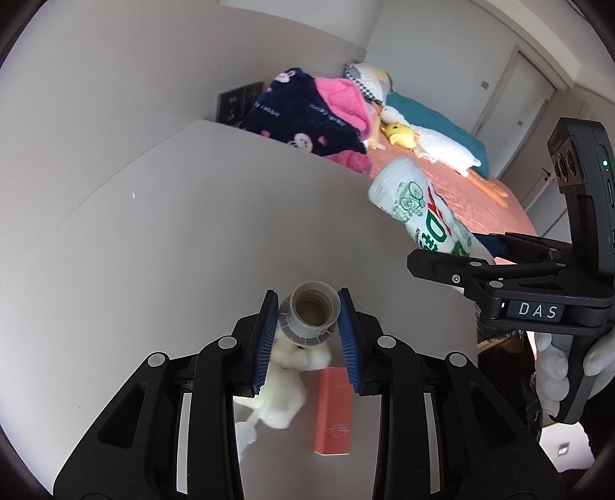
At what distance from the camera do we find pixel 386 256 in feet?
0.832

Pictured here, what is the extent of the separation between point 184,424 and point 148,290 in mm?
109

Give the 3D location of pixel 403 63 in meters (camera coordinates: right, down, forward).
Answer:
(1.047, -2.000, 1.884)

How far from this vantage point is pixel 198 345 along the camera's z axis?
148mm

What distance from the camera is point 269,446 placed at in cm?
11.5

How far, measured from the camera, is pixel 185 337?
0.148m

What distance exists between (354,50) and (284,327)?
1.964 metres

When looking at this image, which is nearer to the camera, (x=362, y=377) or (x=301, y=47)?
(x=362, y=377)

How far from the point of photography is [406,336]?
0.197 metres

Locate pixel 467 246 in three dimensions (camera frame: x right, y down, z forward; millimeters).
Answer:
(114, 1, 143)

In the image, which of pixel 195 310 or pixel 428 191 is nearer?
pixel 428 191

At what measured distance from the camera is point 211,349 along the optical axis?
72 millimetres

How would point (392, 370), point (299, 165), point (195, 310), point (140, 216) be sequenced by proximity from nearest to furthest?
point (392, 370) → point (195, 310) → point (140, 216) → point (299, 165)

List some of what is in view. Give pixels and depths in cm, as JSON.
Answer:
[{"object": "flat orange-red rectangular card", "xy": [333, 410], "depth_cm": 12.7}, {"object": "small cap", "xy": [313, 312], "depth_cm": 12.3}, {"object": "crumpled white tissue wad", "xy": [286, 396], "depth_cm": 12.0}, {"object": "plain grey-white bench", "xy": [162, 246], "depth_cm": 18.8}]

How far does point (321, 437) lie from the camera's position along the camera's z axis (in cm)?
11.3

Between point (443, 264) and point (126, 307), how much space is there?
22.8cm

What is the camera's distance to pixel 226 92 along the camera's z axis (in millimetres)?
368

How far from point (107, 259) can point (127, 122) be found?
17.7 cm
